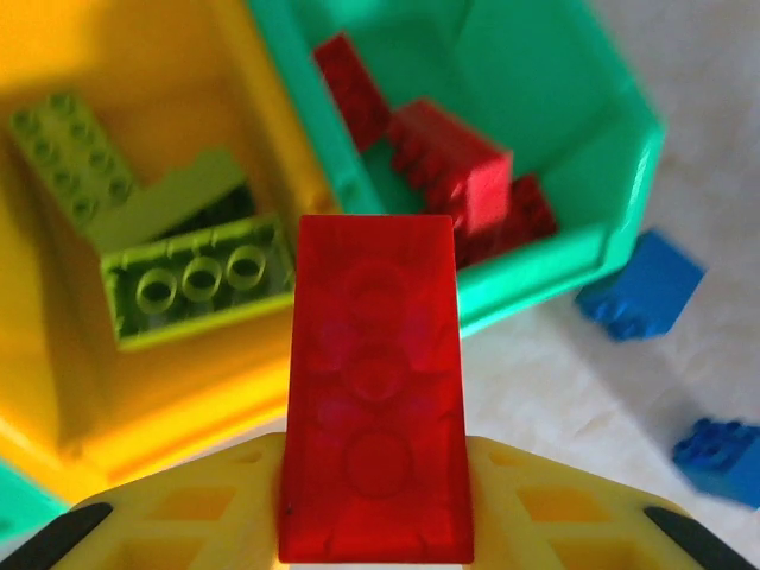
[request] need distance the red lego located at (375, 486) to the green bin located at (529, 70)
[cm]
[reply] 19.4cm
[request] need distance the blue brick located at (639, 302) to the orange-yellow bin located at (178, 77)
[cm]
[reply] 23.6cm
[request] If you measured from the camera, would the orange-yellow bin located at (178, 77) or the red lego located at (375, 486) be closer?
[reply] the red lego
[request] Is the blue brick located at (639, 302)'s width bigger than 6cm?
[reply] no
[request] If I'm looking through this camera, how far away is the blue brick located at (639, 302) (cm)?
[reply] 20.5cm
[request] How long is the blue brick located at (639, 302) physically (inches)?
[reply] 2.0in
